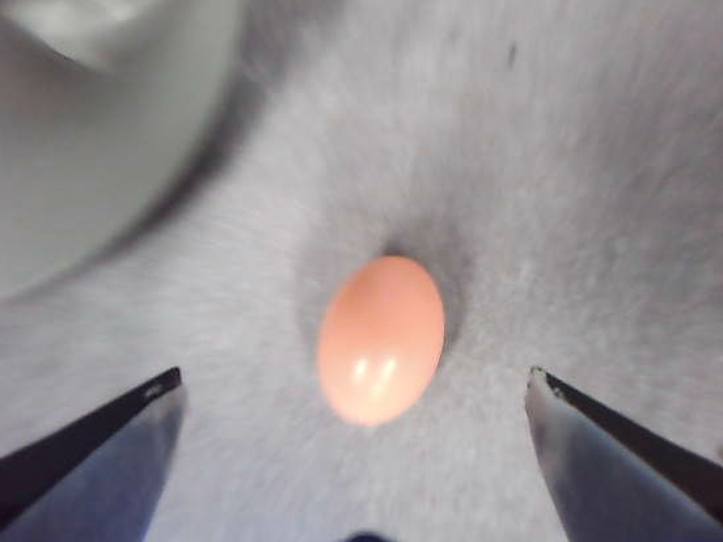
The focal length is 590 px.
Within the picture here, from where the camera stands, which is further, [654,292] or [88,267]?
[88,267]

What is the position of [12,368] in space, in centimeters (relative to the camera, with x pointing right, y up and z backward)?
(-15.2, -4.2, -25.7)

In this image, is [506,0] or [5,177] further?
[506,0]

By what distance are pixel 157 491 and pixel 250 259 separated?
0.137 m

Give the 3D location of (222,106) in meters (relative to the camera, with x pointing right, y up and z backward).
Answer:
(-0.059, 0.070, -0.251)

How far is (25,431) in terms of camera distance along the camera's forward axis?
0.254m

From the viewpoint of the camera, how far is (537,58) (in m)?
0.231

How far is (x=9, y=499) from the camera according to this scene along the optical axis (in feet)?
0.249

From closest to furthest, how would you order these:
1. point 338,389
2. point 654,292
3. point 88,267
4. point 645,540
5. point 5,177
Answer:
point 645,540
point 5,177
point 338,389
point 654,292
point 88,267

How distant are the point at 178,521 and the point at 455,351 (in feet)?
0.432

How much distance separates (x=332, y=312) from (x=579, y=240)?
0.097m

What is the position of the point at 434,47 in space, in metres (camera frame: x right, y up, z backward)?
(0.029, 0.090, -0.238)

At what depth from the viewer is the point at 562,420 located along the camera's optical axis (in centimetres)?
11.4

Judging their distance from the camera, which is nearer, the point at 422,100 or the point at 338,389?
the point at 338,389

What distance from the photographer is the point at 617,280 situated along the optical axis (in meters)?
0.220

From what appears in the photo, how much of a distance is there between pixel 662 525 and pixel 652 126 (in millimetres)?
176

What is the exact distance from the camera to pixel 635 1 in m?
0.227

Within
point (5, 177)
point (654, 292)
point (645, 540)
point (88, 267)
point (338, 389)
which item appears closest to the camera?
point (645, 540)

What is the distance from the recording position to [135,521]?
0.106 metres

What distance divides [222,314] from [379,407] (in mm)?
85

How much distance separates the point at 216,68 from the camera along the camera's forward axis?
213 millimetres

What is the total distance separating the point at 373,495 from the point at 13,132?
17.2 centimetres

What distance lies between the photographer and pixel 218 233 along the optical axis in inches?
9.70
